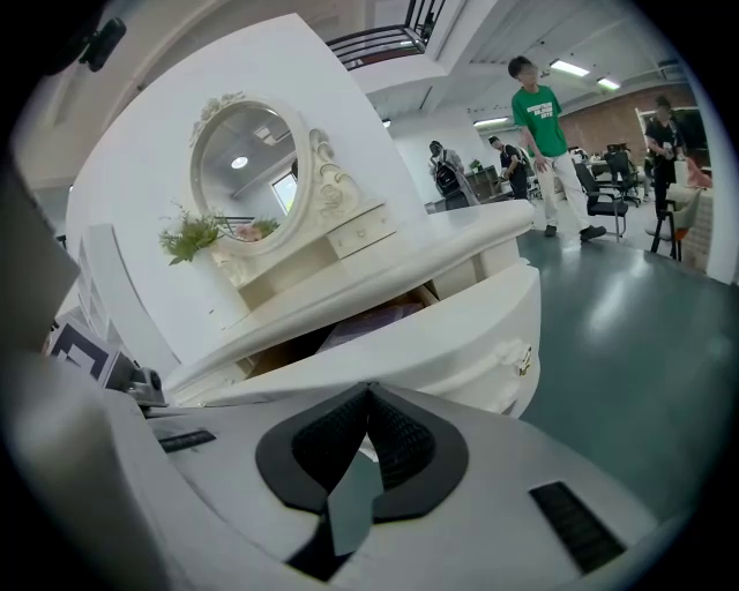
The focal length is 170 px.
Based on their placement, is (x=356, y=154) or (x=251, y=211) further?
(x=251, y=211)

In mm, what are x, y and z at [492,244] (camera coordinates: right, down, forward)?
(131, -54, 162)

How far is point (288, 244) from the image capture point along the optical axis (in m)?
0.537

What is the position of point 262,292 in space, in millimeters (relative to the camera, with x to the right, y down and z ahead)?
(-356, -6, 516)

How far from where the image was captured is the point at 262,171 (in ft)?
11.893

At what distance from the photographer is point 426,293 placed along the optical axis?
8.42 inches

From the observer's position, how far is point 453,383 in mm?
106

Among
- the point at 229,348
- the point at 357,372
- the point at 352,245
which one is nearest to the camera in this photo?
the point at 357,372

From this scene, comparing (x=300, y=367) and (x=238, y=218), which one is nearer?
(x=300, y=367)

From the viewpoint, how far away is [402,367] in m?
0.106

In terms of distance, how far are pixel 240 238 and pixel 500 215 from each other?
799mm

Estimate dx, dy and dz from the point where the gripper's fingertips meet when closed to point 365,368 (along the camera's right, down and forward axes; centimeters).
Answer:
(0.3, -0.1, 0.8)

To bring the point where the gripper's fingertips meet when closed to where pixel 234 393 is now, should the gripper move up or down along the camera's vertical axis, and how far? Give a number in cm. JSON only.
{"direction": "down", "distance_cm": 4.9}

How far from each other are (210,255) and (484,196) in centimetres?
412.7

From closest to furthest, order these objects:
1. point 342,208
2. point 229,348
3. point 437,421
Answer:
point 437,421 < point 229,348 < point 342,208

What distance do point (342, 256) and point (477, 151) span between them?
13.447 ft

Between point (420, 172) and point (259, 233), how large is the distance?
10.640 feet

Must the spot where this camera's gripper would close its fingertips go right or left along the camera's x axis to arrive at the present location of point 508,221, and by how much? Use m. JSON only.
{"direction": "right", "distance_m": 0.154}

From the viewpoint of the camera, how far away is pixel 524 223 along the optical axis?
0.147 metres

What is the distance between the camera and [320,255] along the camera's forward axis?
468 mm

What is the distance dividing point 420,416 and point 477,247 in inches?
6.48

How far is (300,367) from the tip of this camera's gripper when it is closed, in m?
0.064

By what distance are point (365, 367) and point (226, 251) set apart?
2.301 ft

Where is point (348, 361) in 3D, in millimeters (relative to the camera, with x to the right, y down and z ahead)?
(-17, 50, 124)

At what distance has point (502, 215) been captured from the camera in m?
0.155

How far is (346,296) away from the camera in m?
0.167

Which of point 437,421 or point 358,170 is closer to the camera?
point 437,421
